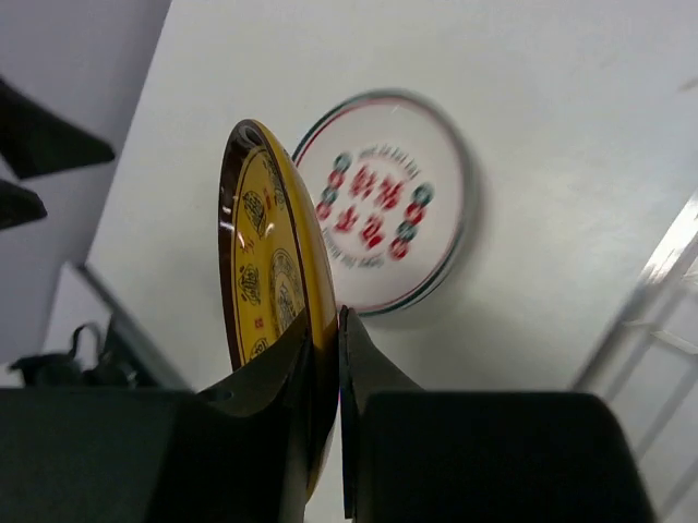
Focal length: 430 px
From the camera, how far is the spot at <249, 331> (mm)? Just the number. 240
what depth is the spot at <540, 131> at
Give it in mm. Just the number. 329
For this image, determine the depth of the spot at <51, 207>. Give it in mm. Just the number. 716
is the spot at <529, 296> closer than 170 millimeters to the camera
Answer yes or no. no
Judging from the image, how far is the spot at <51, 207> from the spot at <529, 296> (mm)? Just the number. 763
